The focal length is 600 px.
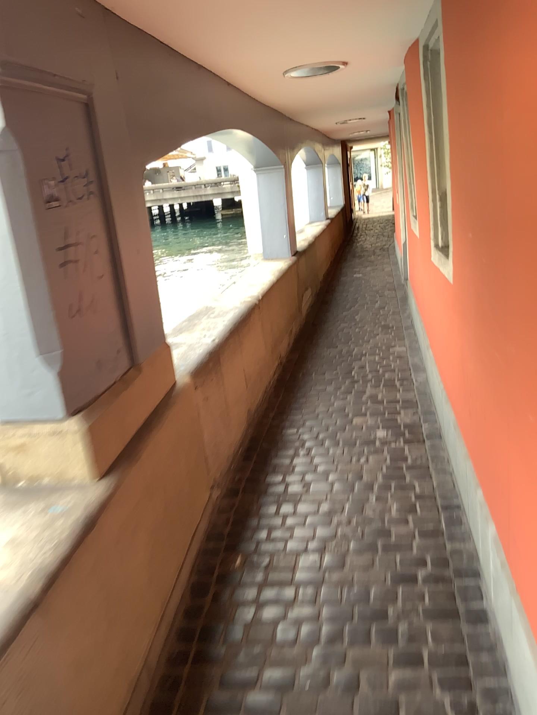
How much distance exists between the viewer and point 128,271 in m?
2.16

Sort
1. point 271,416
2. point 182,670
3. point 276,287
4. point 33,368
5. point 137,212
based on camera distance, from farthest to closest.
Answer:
1. point 276,287
2. point 271,416
3. point 137,212
4. point 182,670
5. point 33,368

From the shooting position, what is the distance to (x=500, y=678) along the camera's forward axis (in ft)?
5.60

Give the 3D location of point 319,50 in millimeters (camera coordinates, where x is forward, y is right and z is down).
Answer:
(3074, 266, -1546)

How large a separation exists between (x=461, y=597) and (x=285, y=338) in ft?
9.61

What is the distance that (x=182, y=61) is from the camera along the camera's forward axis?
280cm

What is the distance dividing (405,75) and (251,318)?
1704 millimetres

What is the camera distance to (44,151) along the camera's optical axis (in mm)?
1625

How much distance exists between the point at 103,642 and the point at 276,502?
4.22 feet

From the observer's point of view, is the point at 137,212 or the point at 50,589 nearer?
the point at 50,589

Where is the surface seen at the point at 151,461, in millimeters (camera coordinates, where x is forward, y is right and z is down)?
(2064, -402, 386)

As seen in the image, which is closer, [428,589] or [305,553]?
[428,589]

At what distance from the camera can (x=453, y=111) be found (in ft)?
6.70

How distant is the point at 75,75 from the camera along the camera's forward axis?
5.80ft

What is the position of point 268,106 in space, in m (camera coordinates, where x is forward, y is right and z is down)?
(4.64, 0.01, -1.90)

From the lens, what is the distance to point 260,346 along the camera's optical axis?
4027 millimetres

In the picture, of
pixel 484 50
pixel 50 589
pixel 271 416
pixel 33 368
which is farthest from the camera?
pixel 271 416

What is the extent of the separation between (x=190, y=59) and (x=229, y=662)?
2.61 metres

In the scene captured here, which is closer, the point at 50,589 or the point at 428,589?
the point at 50,589

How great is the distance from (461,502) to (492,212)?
4.10 ft

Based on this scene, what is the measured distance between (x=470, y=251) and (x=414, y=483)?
4.51ft

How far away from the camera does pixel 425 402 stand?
333 centimetres

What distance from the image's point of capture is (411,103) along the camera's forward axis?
3.48m
